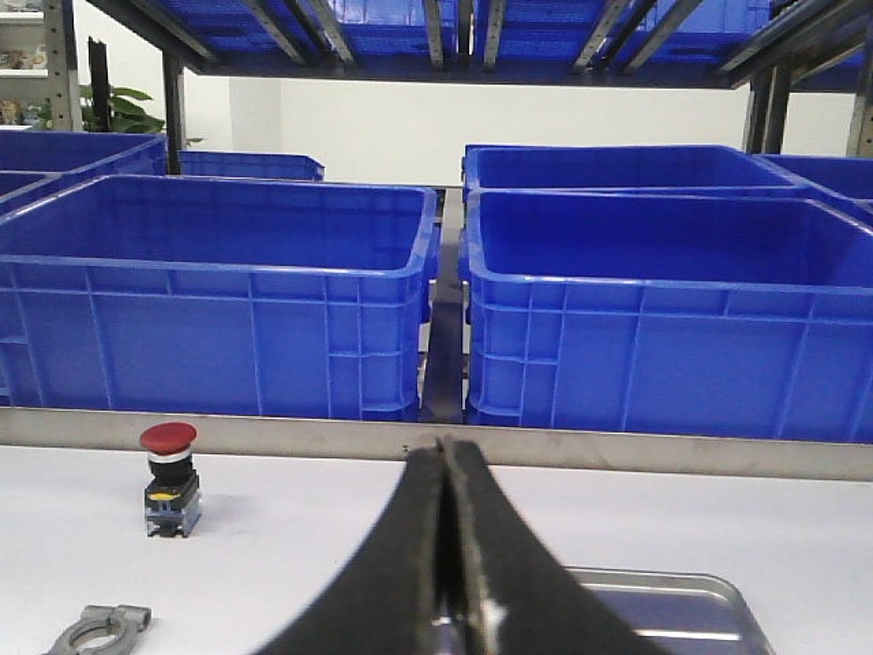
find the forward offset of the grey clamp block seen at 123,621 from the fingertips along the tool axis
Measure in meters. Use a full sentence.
In the pointing direction, the distance still to close between the jaws and the grey clamp block seen at 123,621 is 0.203 m.
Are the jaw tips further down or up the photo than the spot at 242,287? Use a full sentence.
In the photo, the jaw tips appear further down.
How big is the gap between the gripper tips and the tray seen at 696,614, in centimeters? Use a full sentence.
The tray seen at 696,614 sits 37.4 cm from the gripper's fingertips.
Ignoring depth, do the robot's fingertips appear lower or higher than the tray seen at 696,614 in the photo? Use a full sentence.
In the photo, the robot's fingertips appear higher than the tray seen at 696,614.
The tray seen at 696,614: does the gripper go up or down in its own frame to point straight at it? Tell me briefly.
It's down.
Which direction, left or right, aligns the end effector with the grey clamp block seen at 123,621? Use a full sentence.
To reach the grey clamp block seen at 123,621, the hand has to go left.
